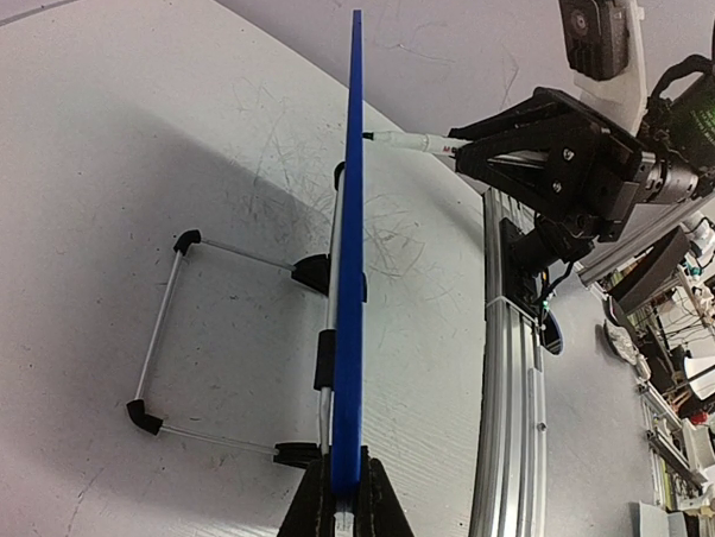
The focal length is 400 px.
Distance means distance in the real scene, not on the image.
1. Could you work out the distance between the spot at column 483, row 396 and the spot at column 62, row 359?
roughly 0.401 m
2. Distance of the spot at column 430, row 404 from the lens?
roughly 0.366 m
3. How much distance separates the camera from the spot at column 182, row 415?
roughly 0.234 m
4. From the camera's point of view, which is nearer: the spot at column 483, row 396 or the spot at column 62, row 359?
the spot at column 62, row 359
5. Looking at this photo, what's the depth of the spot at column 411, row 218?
roughly 0.523 m
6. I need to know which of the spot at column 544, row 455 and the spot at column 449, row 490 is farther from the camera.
the spot at column 544, row 455
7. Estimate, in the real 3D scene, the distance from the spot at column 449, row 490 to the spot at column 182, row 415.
roughly 0.239 m
